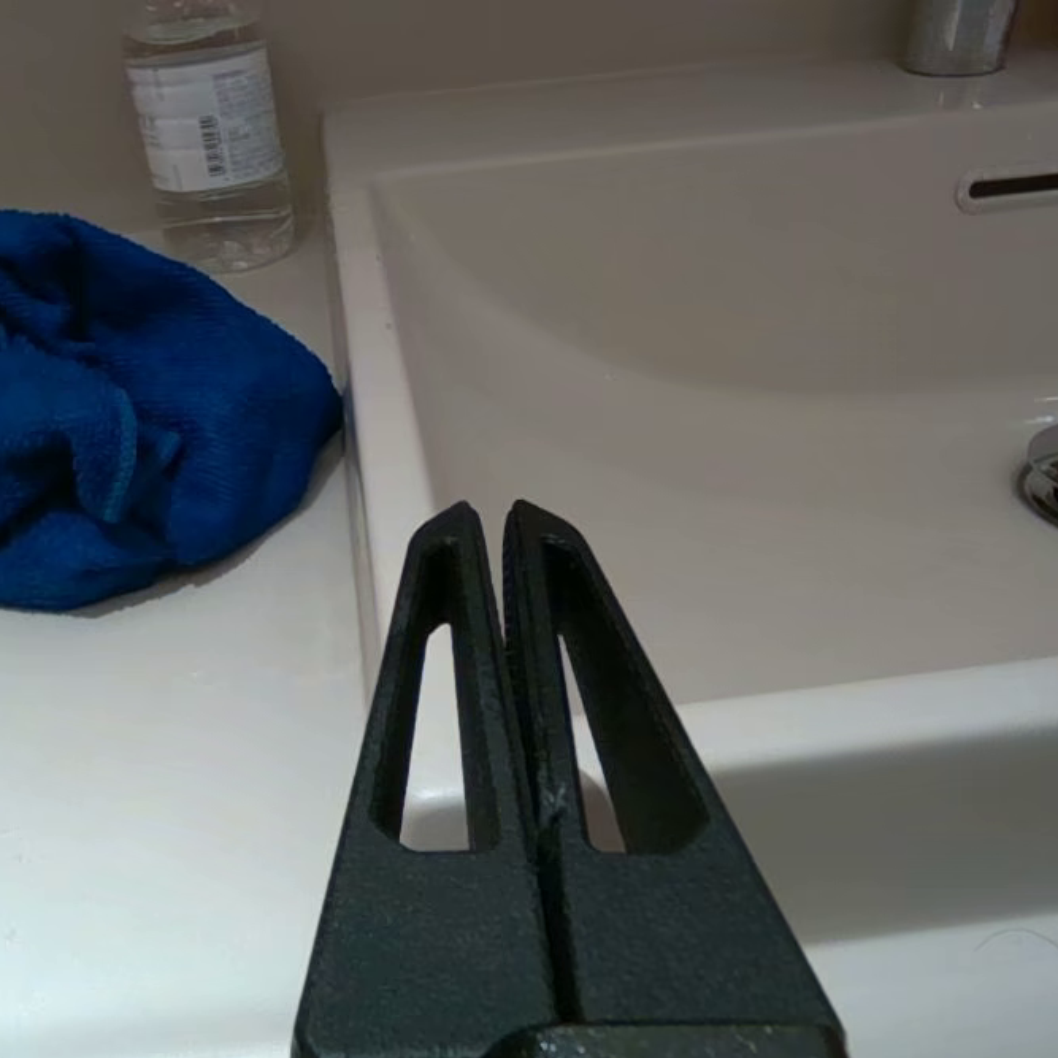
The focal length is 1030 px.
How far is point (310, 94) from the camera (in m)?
0.54
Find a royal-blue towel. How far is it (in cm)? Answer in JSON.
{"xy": [84, 413], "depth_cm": 28.5}
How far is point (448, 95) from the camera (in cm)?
53.4
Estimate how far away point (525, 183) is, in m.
0.45
